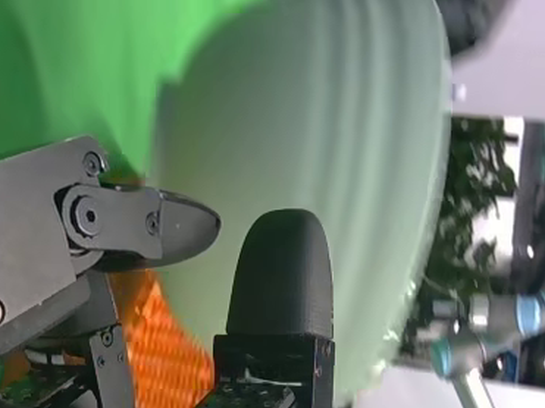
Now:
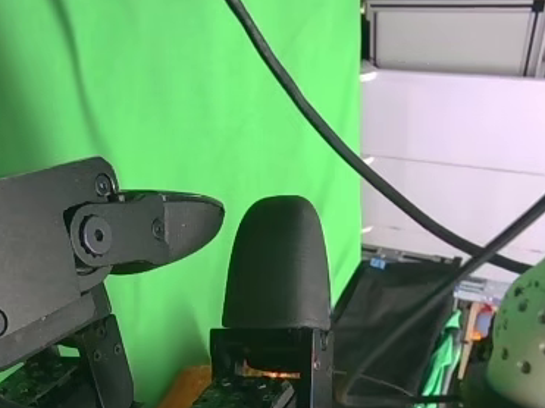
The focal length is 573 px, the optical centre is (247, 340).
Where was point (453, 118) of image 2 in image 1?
out of view
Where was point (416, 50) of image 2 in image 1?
out of view
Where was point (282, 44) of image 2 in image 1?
out of view
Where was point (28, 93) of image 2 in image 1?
out of view
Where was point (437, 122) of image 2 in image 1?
out of view
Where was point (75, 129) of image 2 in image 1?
out of view
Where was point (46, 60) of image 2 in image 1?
out of view
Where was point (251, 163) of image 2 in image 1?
out of view
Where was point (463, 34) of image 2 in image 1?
out of view
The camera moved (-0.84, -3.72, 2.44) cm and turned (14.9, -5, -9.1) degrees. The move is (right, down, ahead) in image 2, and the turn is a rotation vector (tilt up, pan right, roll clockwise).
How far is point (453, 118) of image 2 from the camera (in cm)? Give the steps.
In image 1: out of view, so can't triangulate
Estimated depth ≈ 218.2 cm
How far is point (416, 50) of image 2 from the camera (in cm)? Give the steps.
In image 1: out of view, so can't triangulate
Estimated depth ≈ 230.2 cm
